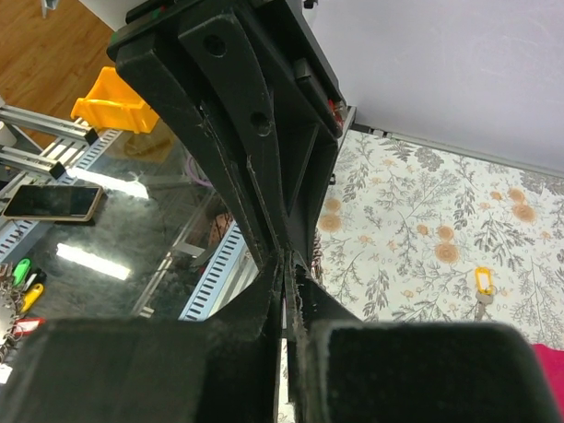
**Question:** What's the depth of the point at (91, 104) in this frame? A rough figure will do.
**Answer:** Around 74 cm

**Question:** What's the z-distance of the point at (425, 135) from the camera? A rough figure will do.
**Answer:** Around 81 cm

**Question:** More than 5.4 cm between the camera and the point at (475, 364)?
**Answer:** No

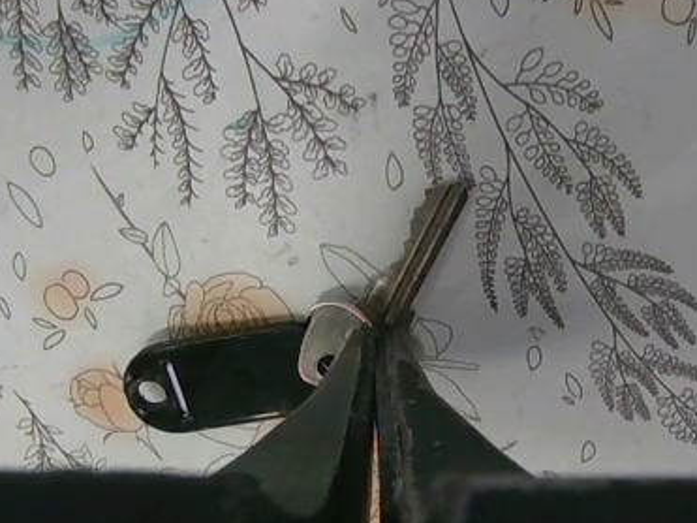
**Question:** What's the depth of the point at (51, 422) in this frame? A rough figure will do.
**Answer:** Around 18 cm

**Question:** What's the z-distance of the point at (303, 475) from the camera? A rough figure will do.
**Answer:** Around 8 cm

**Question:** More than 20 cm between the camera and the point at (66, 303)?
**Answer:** No

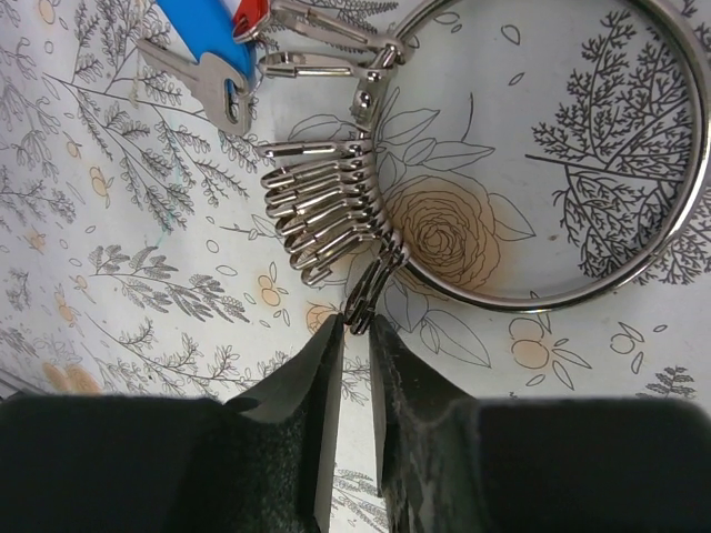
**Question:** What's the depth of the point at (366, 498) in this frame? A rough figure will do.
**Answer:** Around 20 cm

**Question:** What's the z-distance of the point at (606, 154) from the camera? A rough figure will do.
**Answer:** Around 10 cm

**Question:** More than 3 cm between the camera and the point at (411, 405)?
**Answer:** Yes

